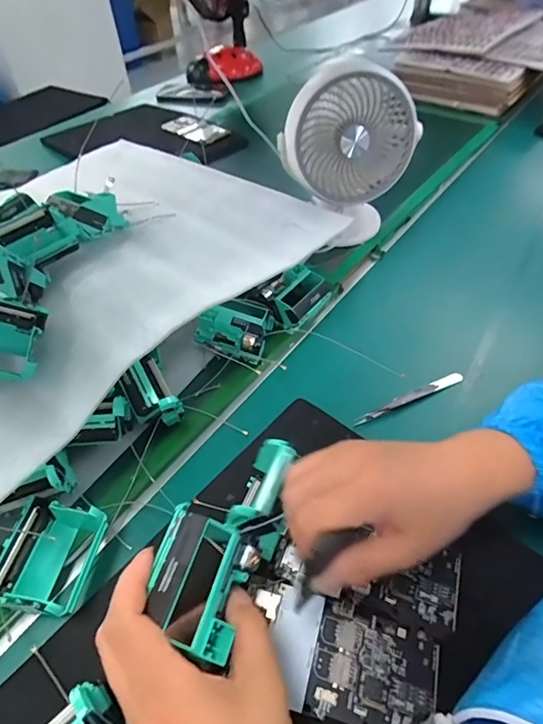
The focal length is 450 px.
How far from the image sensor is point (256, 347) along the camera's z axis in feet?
1.45

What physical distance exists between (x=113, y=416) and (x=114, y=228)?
0.733 feet

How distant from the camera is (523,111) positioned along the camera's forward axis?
3.418ft

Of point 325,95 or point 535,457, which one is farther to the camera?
point 325,95

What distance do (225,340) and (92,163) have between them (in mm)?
385

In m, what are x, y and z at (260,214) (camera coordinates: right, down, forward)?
(-0.012, -0.160, 0.488)

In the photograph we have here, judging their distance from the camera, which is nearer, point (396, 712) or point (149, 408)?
point (396, 712)

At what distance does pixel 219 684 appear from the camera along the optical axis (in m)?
0.21

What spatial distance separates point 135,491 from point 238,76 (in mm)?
1145

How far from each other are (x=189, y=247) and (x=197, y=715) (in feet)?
1.22

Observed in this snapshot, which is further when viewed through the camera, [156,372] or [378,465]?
[156,372]

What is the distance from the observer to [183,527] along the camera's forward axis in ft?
0.82

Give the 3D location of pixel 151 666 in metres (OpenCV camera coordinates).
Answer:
(-0.054, 0.138, 0.204)

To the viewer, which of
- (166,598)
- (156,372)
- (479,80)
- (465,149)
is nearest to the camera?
(166,598)

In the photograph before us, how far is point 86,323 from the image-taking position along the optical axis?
36.3 centimetres

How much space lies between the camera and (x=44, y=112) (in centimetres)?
138.7

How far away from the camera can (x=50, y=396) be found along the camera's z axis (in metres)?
0.34

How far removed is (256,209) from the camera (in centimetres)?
49.4

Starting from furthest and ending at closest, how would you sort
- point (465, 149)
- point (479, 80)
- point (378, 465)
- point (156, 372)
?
1. point (479, 80)
2. point (465, 149)
3. point (156, 372)
4. point (378, 465)

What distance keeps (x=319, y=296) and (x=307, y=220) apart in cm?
8.0

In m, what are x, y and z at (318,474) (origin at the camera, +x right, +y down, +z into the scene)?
(0.029, 0.069, 0.276)

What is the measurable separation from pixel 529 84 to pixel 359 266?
2.529ft

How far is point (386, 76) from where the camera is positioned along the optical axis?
1.527 feet
